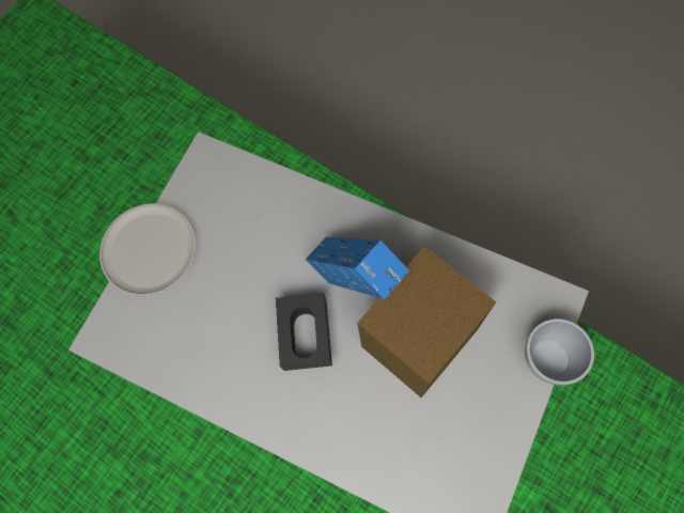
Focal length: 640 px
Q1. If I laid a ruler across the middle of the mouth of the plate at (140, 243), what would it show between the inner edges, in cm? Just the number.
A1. 13.2

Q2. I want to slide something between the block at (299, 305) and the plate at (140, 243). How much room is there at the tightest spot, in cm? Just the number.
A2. 13.8

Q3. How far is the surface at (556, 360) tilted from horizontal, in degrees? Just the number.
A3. 0

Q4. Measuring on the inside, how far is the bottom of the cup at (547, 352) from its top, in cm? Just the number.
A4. 5.3

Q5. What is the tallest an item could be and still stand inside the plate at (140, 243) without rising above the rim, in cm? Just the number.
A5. 0.8

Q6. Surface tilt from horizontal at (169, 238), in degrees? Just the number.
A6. 0

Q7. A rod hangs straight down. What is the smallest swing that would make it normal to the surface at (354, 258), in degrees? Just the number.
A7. 59

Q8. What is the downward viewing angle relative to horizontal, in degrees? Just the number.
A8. 71

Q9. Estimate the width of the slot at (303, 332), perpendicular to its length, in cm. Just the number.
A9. 3.2

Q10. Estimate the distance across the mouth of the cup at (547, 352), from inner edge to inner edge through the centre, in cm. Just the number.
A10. 7.3

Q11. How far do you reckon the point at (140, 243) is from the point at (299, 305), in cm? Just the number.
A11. 26.0

